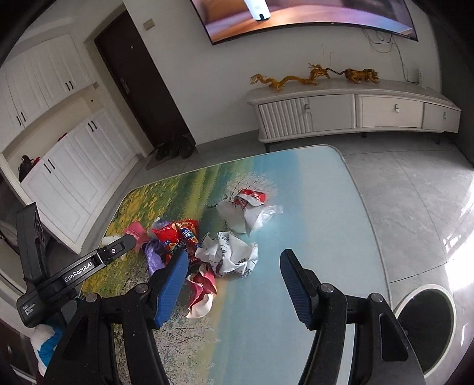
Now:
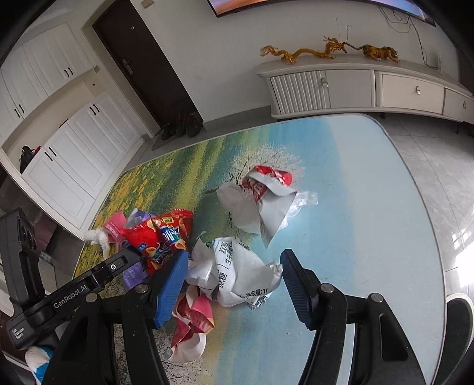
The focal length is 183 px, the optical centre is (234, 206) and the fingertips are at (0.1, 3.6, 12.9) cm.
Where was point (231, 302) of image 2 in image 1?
[229, 268]
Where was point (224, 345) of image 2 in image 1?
[224, 305]
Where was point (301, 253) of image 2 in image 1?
[273, 244]
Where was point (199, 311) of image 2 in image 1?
[208, 278]
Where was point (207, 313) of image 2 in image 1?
[213, 281]
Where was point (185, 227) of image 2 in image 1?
[195, 230]
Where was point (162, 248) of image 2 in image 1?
[180, 244]
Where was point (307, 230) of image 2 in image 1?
[277, 229]
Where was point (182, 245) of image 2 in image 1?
[195, 239]
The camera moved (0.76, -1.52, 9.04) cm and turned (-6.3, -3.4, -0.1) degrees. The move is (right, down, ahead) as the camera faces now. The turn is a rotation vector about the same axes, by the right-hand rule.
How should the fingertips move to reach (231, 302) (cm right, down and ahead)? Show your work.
Match in image 1: (229, 268)
Lens distortion: too large to triangulate
Depth: about 10.3 cm
Right of the camera: about -0.2 cm
Down from the camera: about 6.0 cm
Offset = (right, down, depth) - fingertips = (-0.2, 6.0, 10.3) - (0.1, 3.6, 12.9) = (-0.3, 2.4, -2.6) cm
Would closing now pinch that exact spot? maybe
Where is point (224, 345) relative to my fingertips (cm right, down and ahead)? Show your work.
Match in image 1: (224, 305)
Lens distortion: too large to triangulate
Depth: about 11.6 cm
Right of the camera: about -0.8 cm
Down from the camera: about 11.2 cm
Offset = (right, down, depth) - fingertips = (-0.8, 11.2, 11.6) - (0.1, 3.6, 12.9) = (-0.9, 7.6, -1.3) cm
Would closing now pinch that exact spot? no
